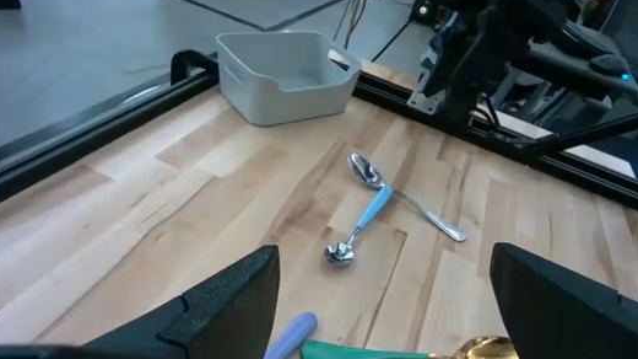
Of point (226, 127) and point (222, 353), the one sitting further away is point (226, 127).
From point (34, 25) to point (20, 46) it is 12 in.
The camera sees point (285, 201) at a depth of 18 in.
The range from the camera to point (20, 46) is 93 in.
